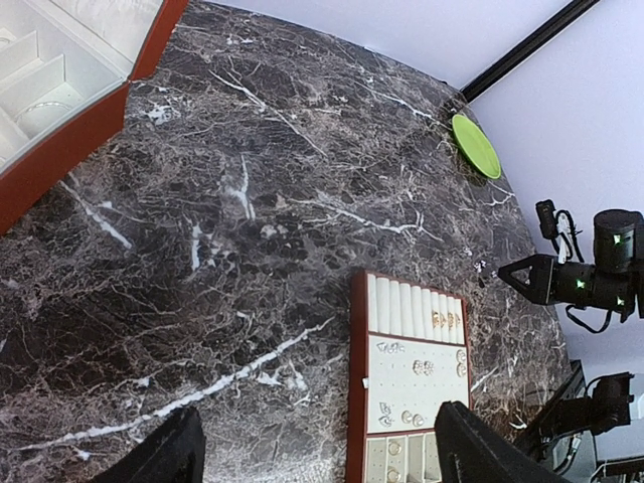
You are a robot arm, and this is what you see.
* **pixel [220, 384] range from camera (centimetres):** 23.6
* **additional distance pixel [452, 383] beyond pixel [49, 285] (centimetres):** 13.0
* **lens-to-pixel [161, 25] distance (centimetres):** 20.3
